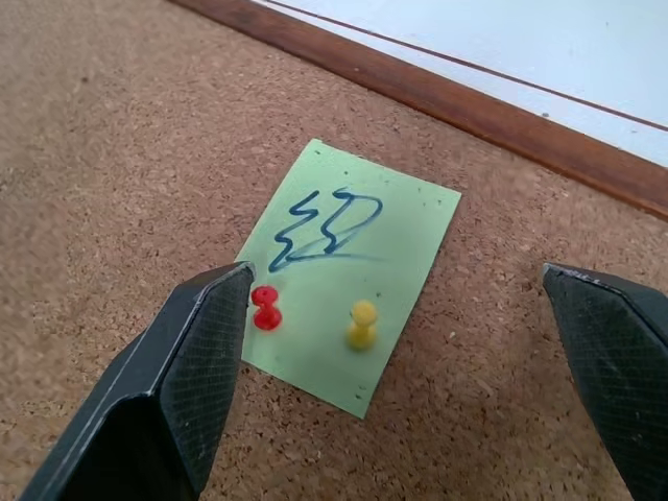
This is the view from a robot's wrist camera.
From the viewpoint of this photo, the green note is 13 cm away.
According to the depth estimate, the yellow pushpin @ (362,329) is 11 cm from the camera.
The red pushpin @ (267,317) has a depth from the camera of 11 cm.
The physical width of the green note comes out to 5 cm.
